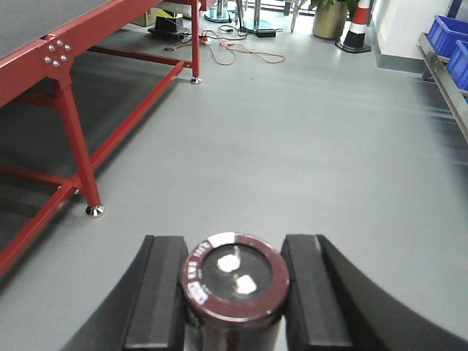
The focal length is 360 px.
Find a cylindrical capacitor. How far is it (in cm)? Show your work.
Pixel: (235, 276)
Edges: (184, 291), (287, 291)
Apparent size = 287 − 184 = 103 px
Physical size ≈ 2.8 cm
Depth = focal length × physical size ÷ apparent size = 360 × 2.8 ÷ 103 = 9.8 cm
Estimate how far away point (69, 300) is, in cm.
126.8
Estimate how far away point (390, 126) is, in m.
2.21
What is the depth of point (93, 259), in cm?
139.4
